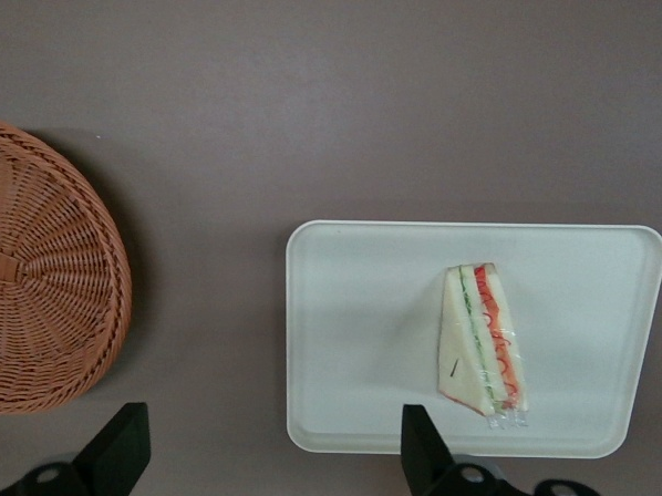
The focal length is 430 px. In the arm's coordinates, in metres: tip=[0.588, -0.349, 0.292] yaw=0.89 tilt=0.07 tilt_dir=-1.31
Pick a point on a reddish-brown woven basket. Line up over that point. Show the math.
Reddish-brown woven basket: pixel (43, 276)
Where the gripper would land: (307, 261)
Offset right in the picture ≈ -0.272 m
Offset up in the picture ≈ -0.009 m
Picture right, in the arm's axes = (cos(yaw), sin(yaw)) = (cos(0.89), sin(0.89)) = (0.629, 0.777)
Picture up, in the arm's axes = (-sin(yaw), cos(yaw)) = (-0.777, 0.629)
Move = offset right * picture right + offset up * picture up = -0.272 * (0.629, 0.777) + (-0.009) * (-0.777, 0.629) = (-0.164, -0.217) m
Target = tip + move = (0.588, -0.349) + (-0.164, -0.217) = (0.424, -0.566) m
Distance to move = sqrt((-0.164)^2 + (-0.217)^2) = 0.272 m
Lined up already (within 0.02 m)? 0.272 >= 0.02, so no
